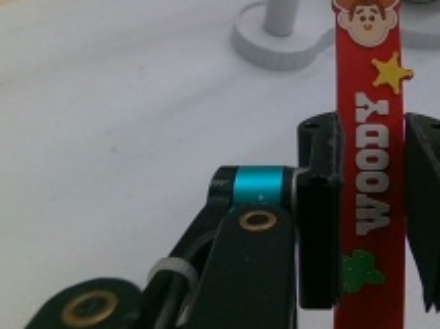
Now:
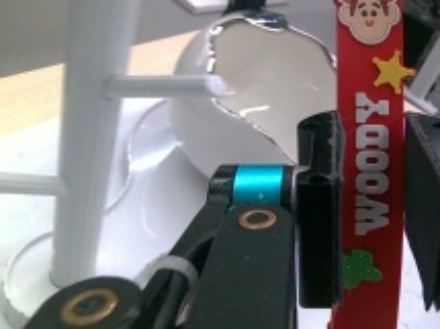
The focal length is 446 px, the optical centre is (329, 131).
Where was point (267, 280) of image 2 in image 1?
on the gripper
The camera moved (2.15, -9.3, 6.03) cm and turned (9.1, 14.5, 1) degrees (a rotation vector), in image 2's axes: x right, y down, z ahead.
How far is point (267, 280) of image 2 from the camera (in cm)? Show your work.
Same point in image 1: it moves with the camera, so can't triangulate
Depth by eye ≈ 5.6 cm
